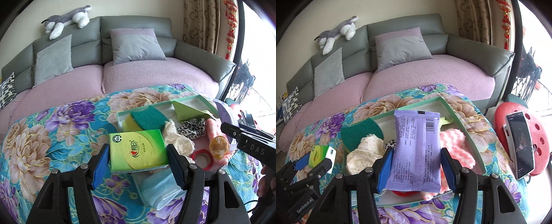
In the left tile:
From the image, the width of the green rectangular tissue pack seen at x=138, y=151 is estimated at 61 millimetres.
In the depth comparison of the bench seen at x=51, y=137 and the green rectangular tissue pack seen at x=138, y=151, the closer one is the green rectangular tissue pack.
